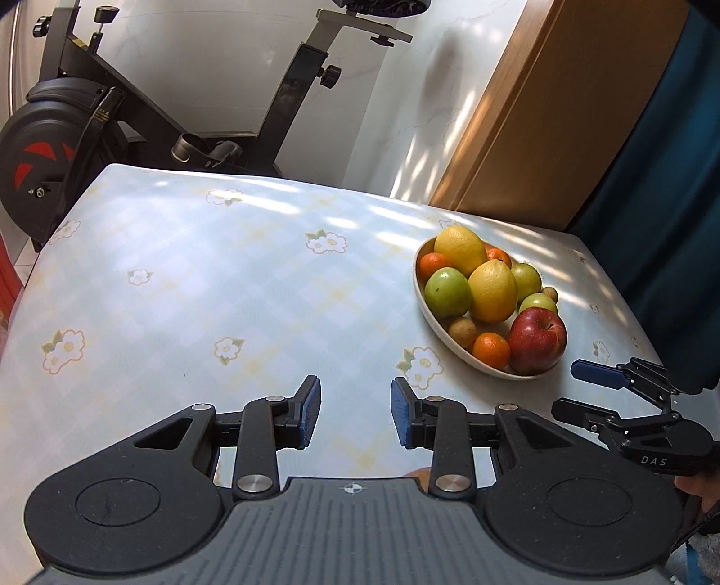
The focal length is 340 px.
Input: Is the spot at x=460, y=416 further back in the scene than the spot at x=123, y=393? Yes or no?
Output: No.
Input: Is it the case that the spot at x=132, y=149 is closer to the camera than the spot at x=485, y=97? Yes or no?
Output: No.
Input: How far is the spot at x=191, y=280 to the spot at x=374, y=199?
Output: 27.3 centimetres.
